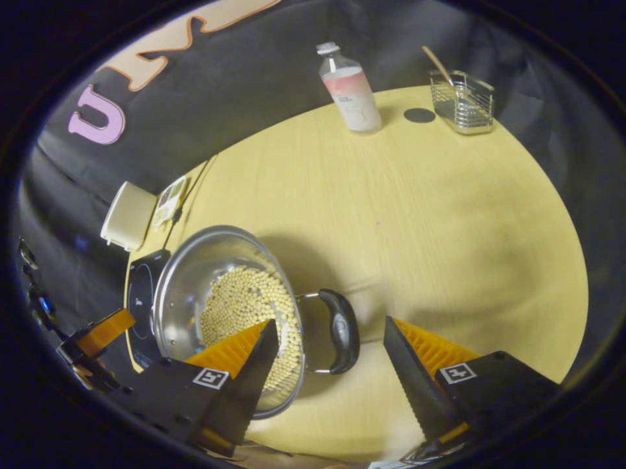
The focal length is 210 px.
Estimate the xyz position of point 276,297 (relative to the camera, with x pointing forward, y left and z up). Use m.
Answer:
(0.245, 0.046, -0.087)

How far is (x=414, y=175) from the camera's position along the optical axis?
23.1cm

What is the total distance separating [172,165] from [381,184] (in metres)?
0.60

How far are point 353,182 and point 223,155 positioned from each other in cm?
40.0

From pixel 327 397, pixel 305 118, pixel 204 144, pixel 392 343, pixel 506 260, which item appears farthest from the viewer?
pixel 204 144

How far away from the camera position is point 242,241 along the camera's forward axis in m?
0.23

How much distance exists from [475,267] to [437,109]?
0.28 meters

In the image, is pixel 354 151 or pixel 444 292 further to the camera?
pixel 354 151

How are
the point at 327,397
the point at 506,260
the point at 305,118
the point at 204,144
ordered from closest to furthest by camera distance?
the point at 506,260
the point at 327,397
the point at 305,118
the point at 204,144

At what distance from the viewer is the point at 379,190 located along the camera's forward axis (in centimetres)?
24.5

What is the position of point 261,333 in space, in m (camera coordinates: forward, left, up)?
(0.120, 0.035, -0.072)

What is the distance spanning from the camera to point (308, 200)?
0.943 ft

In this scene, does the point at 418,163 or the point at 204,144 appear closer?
the point at 418,163

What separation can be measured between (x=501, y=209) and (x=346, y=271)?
202 millimetres

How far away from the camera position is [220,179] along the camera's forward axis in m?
0.43

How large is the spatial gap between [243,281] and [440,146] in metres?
0.35

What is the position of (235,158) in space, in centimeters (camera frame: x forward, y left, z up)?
(44.5, 18.7, 20.4)

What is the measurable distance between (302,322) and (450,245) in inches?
6.58

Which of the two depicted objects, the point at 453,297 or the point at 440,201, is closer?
the point at 453,297

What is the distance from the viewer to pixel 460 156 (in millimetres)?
210

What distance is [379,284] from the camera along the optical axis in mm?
201

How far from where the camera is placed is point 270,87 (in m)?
0.32

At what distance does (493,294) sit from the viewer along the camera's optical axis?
141mm
